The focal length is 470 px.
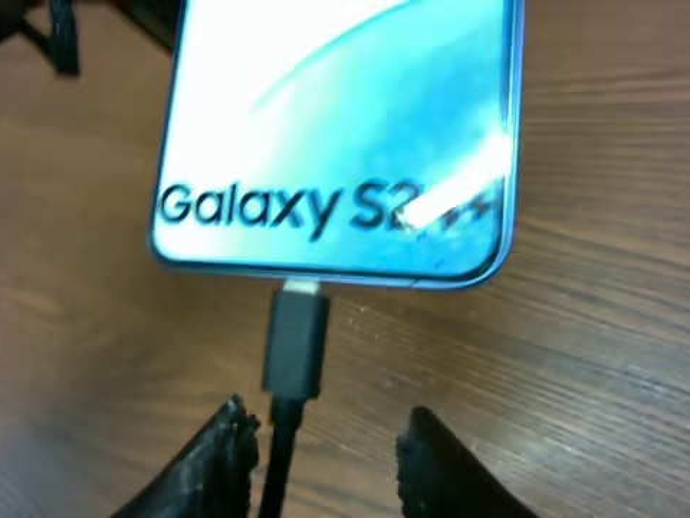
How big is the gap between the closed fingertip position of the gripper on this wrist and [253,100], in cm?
6.9

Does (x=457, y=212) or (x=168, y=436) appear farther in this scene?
(x=168, y=436)

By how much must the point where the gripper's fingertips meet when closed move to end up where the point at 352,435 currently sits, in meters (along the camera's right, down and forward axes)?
(0.006, 0.063, 0.164)

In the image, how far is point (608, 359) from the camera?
0.758ft

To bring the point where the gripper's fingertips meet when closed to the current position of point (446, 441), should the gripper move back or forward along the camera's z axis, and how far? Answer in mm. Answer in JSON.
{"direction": "back", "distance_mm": 20}

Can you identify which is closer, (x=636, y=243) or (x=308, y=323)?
(x=308, y=323)

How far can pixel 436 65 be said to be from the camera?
0.085 metres

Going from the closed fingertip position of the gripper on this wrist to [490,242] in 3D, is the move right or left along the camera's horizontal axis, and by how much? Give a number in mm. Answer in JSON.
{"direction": "right", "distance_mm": 26}

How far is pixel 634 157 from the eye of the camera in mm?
271

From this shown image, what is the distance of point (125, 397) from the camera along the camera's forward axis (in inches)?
12.74

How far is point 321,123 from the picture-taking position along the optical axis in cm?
9.0

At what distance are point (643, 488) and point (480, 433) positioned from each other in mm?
70

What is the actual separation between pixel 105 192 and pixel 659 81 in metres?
0.449

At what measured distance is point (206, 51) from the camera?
101 millimetres

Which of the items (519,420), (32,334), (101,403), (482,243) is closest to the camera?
(482,243)

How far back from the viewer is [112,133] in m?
0.476

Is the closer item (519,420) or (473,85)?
(473,85)

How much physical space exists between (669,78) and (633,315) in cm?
15.7

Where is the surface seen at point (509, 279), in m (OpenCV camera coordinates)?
(0.093, 0.012, 0.266)

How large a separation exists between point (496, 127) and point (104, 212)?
0.423 meters

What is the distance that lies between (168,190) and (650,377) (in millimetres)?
231

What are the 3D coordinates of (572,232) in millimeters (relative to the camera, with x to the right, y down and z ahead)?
(129, -15, 264)

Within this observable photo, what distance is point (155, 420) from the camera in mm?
307

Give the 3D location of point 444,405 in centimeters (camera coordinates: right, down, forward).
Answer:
(5.3, 7.7, 24.8)

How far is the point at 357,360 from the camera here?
0.907ft

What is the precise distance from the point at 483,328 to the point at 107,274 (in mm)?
304

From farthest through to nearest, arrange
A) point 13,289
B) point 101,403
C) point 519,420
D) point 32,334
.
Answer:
point 13,289 > point 32,334 > point 101,403 > point 519,420
